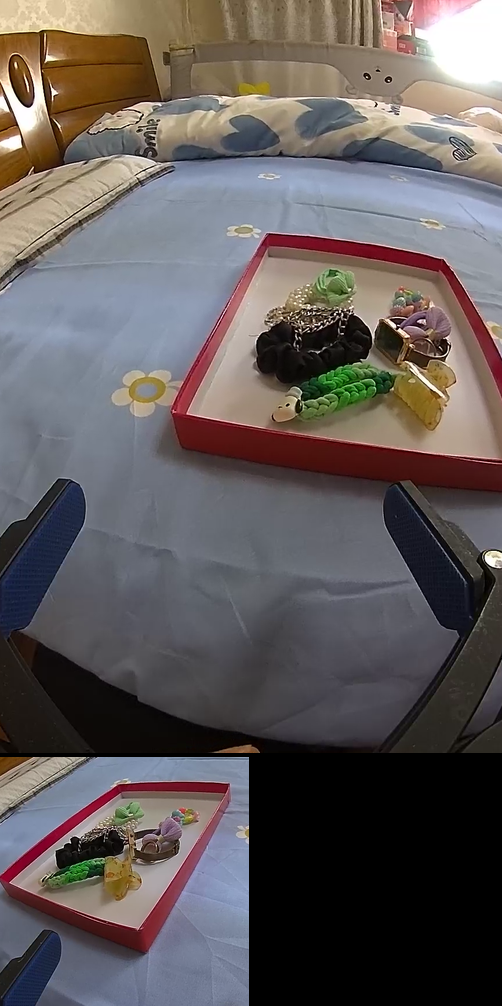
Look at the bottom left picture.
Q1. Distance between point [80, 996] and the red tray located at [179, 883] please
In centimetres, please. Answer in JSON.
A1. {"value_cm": 12.5}

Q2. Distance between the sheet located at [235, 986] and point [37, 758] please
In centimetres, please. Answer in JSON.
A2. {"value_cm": 104.0}

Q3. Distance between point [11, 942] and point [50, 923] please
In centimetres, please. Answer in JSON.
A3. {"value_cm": 5.0}

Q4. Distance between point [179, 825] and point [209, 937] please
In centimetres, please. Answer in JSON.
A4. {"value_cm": 13.7}

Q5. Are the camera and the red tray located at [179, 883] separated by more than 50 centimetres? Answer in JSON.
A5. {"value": false}

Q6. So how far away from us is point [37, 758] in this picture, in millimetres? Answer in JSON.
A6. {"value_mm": 882}

